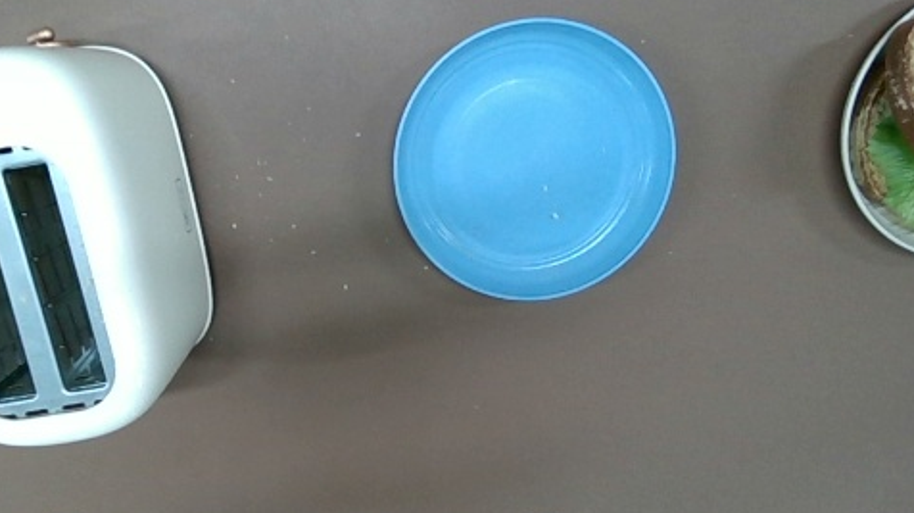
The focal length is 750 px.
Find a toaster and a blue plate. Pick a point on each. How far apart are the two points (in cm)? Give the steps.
Toaster: at (31, 179), depth ≈ 42.4 cm
Blue plate: at (534, 139), depth ≈ 53.8 cm
Difference in the image plane ≈ 31.7 cm
Depth difference = 53.8 − 42.4 = 11.4 cm
Distance = √(difference in the image plane² + depth difference²) = √(31.7² + 11.4²) = 33.7 cm
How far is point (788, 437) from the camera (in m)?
0.598
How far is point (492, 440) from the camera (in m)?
0.600
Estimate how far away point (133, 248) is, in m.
0.407
